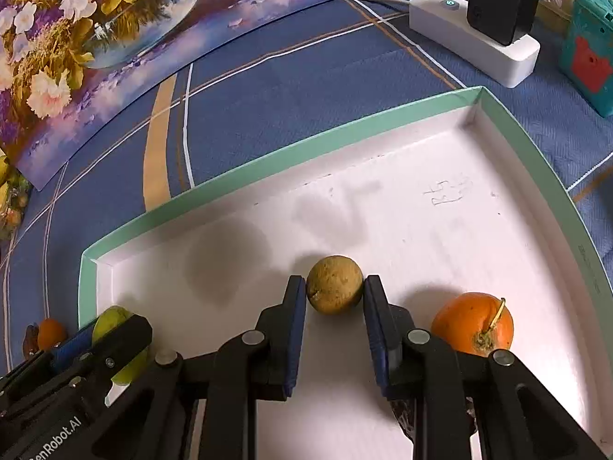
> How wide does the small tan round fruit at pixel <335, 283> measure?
2.3 cm
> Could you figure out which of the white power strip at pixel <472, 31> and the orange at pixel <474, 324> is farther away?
The white power strip is farther.
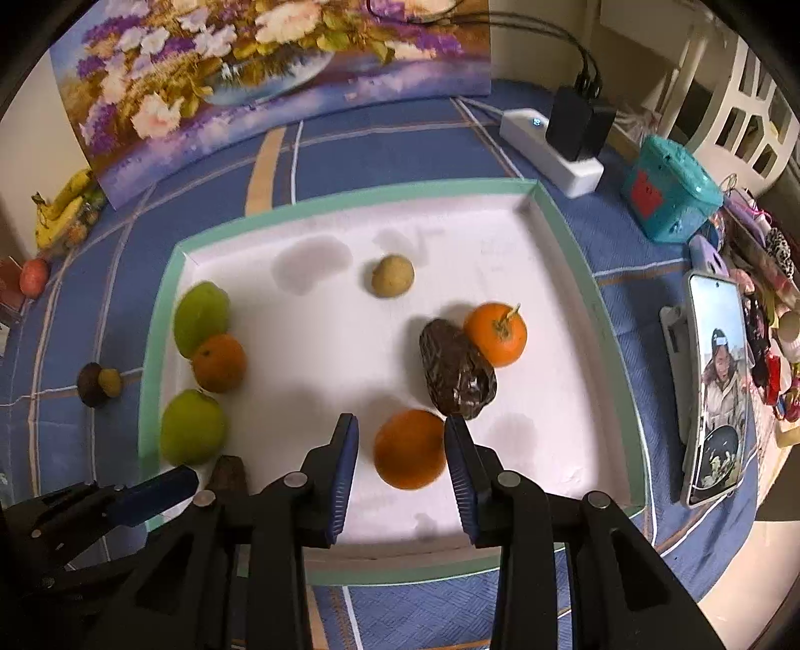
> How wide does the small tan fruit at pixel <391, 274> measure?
2.5 cm
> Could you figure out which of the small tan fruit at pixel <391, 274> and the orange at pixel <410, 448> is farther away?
The small tan fruit is farther.
